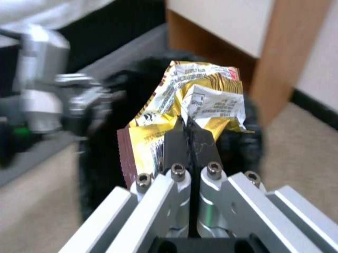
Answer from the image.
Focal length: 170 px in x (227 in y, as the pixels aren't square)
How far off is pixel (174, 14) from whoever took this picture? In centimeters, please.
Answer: 68 centimetres.
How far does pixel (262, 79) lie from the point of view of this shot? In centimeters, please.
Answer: 48 centimetres.
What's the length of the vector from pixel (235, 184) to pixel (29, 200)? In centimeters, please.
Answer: 71 centimetres.
